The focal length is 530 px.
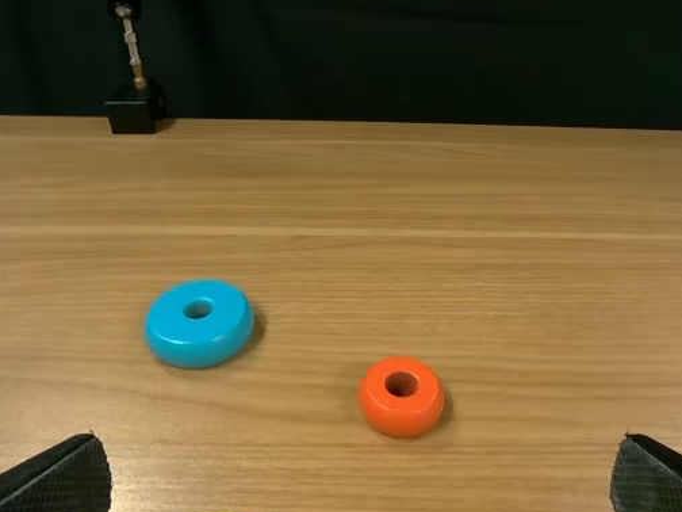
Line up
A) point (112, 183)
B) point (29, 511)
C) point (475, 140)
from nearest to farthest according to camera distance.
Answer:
point (29, 511) → point (112, 183) → point (475, 140)

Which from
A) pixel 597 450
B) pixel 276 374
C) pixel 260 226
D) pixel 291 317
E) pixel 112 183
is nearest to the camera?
pixel 597 450

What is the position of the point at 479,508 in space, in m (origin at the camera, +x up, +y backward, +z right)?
(-0.114, -0.231, 0.063)

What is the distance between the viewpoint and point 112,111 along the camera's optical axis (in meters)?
0.563

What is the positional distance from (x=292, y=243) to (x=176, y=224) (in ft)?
0.324

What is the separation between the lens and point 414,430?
25.4 cm

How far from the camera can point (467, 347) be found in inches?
12.38

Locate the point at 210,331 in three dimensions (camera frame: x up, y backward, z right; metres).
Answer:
(-0.042, -0.298, -0.073)

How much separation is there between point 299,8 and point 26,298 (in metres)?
0.474

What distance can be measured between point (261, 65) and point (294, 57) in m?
0.045

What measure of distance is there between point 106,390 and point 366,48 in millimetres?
533

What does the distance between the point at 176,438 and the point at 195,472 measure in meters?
0.024

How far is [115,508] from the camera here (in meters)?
0.232

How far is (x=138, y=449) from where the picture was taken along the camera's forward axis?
0.258 meters

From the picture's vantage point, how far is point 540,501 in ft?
0.766

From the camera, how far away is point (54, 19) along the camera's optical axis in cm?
66.9

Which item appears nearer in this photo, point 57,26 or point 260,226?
point 260,226

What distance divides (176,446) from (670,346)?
29.5cm

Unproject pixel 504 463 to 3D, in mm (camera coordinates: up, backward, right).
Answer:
(-102, -250, 80)

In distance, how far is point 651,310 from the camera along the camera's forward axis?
343 mm

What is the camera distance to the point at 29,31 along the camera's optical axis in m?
0.680

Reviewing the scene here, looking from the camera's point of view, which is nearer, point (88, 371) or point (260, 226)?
point (88, 371)

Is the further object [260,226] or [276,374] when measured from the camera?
[260,226]
